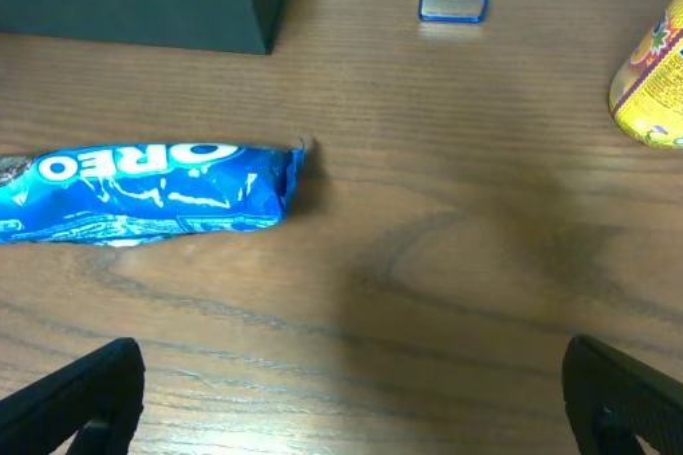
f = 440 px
does the small blue packet seen at column 453, row 0 fall within 12 centimeters of gripper tips
Options: No | Yes
No

Is 30 centimeters more than the distance from the fingertips to the blue snack packet seen at column 134, row 194?
Options: No | Yes
Yes

